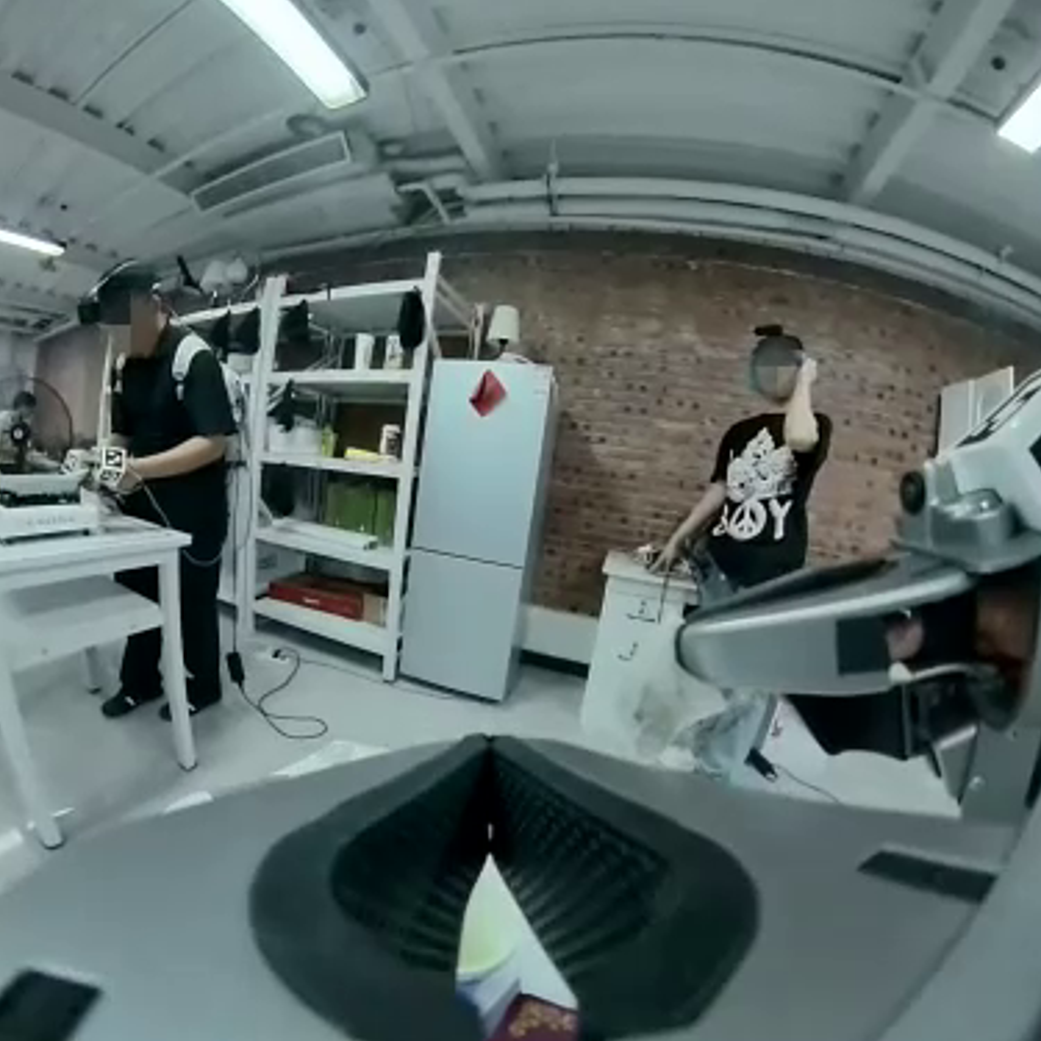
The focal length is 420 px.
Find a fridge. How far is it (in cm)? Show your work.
Location: (487, 456)
Endpoints: (457, 689), (498, 361)
Size in pixels = √((498 − 457)² + (689 − 361)²) = 331 px
Real size ≈ 147.6 cm
Distance from the camera = focal length × real size / size in pixels = 420 × 147.6 / 331 = 187.3 cm
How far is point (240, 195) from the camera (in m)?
1.964
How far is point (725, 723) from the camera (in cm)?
125.9
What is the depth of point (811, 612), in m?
0.114
